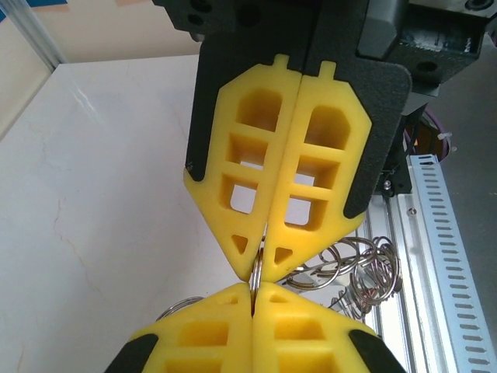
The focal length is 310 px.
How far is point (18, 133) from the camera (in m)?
0.648
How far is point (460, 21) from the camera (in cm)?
8.6
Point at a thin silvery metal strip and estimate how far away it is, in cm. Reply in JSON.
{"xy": [464, 318], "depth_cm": 33.9}
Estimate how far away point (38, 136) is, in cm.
63.1
